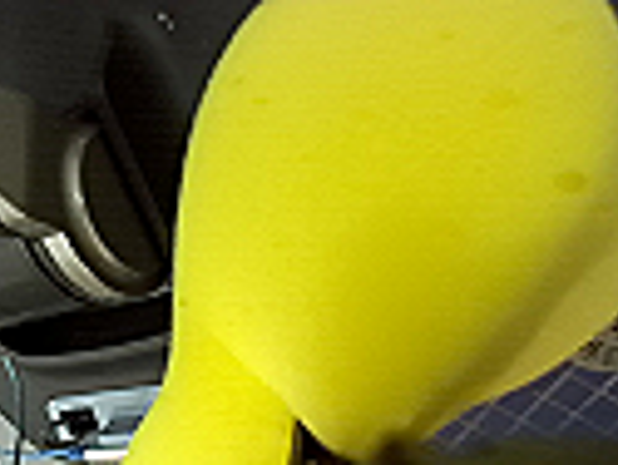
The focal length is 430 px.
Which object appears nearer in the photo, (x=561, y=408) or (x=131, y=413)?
(x=131, y=413)

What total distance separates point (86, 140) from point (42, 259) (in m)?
0.077

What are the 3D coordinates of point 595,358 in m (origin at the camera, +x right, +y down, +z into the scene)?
(0.423, 0.188, 0.689)

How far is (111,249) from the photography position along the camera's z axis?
9.92 inches

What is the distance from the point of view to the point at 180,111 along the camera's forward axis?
11.18 inches

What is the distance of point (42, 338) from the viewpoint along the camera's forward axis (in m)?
0.355

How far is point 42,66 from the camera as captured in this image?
0.325m

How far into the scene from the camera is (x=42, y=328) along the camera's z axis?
362 millimetres

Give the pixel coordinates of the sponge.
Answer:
[412,210]

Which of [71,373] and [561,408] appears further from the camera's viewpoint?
[561,408]

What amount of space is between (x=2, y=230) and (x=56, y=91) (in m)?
0.162

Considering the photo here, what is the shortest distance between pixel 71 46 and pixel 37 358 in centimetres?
26.0

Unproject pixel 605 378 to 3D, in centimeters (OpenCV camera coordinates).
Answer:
(44.4, 22.0, 69.9)

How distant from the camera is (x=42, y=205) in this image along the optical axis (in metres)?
0.225

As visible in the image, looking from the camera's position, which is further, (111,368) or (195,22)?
(111,368)

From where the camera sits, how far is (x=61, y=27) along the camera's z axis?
12.36 inches

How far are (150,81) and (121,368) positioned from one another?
0.243 meters

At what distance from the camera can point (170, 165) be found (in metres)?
0.282
